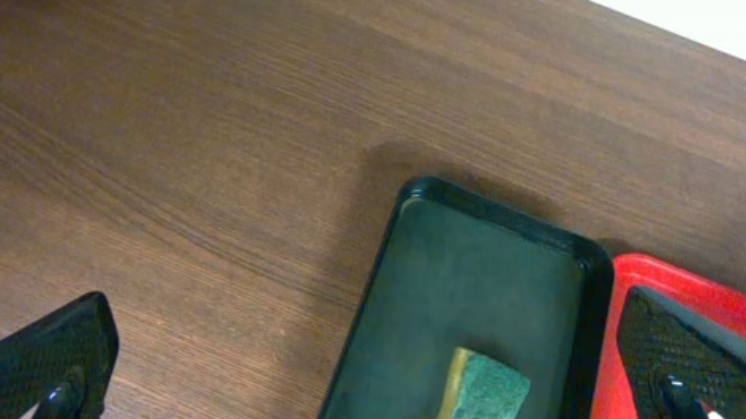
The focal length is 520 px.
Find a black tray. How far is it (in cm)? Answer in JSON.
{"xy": [490, 283], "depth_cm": 43.7}
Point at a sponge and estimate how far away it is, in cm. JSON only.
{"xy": [487, 388], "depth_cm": 38.2}
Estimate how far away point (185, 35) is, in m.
0.504
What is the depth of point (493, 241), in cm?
45.2
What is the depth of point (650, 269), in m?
0.452
